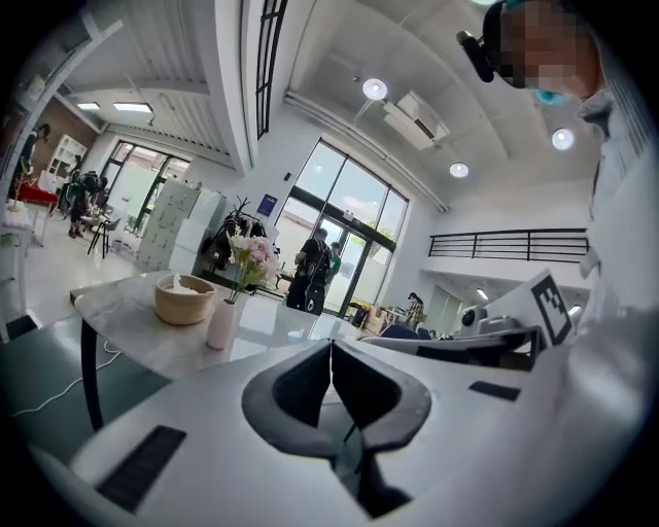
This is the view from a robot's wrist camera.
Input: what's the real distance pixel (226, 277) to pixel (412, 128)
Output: Approx. 5.68 m.
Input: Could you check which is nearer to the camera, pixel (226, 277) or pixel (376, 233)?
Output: Pixel (226, 277).
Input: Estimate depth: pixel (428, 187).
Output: Approx. 4.42 m.
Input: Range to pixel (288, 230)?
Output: Approx. 3.59 m.
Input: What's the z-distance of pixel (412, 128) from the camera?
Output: Approx. 2.93 m.
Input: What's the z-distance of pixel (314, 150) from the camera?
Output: Approx. 3.69 m.
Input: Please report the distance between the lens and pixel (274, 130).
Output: Approx. 3.08 m.
